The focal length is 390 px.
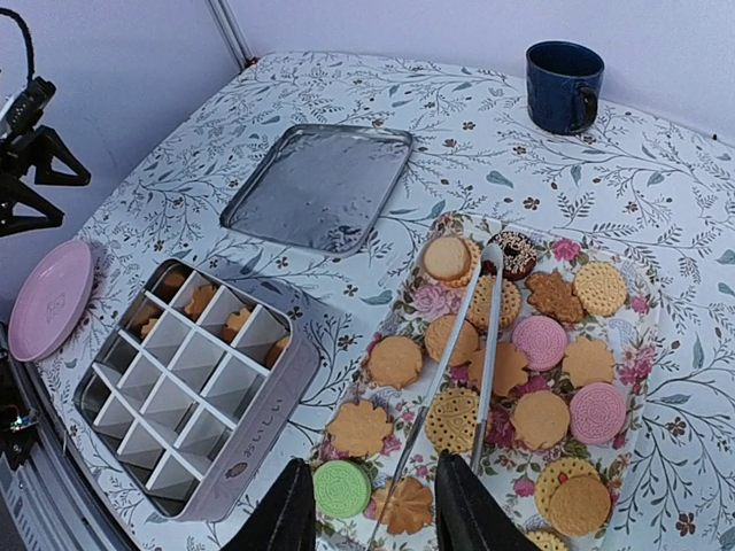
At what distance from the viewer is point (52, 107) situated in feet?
1.522

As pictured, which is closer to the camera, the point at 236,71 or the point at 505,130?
the point at 505,130

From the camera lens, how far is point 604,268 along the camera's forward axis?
28.8cm

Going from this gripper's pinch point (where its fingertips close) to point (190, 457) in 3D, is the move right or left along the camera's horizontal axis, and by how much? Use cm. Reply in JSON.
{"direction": "left", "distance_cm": 13.4}

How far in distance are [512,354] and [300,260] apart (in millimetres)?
219

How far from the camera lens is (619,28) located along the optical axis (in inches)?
13.69

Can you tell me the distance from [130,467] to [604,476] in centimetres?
35.9

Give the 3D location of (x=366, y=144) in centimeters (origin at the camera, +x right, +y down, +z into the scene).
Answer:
(-0.3, -15.5, 45.5)

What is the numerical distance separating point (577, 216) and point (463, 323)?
16.8cm

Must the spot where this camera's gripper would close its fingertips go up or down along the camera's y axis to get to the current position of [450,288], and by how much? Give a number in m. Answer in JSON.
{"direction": "up", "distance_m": 0.039}

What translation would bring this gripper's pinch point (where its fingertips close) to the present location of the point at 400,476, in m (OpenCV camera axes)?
(0.020, 0.089, 0.154)

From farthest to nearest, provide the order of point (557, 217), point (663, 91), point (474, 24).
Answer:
point (474, 24) > point (663, 91) > point (557, 217)

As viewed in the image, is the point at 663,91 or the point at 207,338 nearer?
the point at 207,338

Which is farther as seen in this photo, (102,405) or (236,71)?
(236,71)

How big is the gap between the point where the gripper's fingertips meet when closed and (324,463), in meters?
0.195

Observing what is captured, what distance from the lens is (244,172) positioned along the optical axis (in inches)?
19.18

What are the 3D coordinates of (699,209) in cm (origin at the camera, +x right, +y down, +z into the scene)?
(34.6, -6.7, 30.4)

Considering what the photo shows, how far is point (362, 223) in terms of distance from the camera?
0.387m

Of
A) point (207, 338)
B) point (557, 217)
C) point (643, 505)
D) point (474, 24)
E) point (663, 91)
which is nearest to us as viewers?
point (643, 505)

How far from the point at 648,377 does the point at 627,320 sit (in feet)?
0.181

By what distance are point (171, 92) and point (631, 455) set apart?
87.3 cm

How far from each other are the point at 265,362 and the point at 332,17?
577 mm

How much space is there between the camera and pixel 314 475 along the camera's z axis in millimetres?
256

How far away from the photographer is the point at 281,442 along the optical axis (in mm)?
285

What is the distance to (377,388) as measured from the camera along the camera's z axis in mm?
291

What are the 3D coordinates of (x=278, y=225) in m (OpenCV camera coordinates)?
(-0.097, -0.051, 0.412)

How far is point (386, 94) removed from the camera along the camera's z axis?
515mm
